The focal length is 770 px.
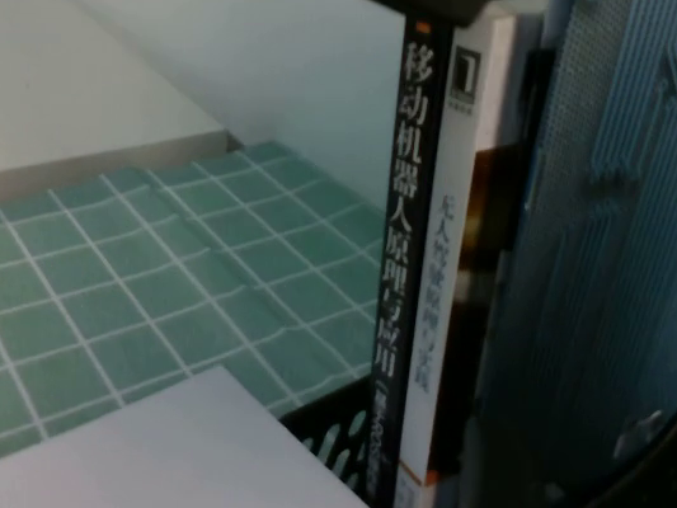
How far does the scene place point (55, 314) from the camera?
0.442m

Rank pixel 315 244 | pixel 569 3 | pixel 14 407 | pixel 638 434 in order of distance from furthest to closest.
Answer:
pixel 315 244 > pixel 14 407 > pixel 638 434 > pixel 569 3

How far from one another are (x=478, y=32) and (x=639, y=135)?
0.045m

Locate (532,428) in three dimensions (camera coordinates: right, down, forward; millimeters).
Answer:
(55, 50, 222)

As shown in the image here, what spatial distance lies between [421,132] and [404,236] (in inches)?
1.17

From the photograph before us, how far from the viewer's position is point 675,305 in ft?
0.725

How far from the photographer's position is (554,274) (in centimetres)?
19.0

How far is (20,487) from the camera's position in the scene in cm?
22.7

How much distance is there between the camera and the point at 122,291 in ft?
1.540

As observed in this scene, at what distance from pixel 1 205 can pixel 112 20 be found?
463 millimetres

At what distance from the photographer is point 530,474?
0.300 ft

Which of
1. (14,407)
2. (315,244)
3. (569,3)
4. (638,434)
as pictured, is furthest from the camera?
(315,244)

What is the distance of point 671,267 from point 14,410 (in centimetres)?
30.7

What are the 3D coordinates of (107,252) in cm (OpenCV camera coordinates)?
(-15.3, -0.1, 50.5)

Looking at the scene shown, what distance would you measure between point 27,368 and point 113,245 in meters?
0.128

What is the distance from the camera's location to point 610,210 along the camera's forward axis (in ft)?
0.610

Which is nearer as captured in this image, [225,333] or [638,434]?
[638,434]

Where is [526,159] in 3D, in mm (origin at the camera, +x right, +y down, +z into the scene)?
(42, -21, 174)

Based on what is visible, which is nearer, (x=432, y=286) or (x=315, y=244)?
(x=432, y=286)

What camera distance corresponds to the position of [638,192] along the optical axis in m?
0.187

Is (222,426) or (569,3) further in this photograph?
(222,426)

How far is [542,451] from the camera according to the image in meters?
0.230

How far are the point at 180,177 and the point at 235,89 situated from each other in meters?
0.178
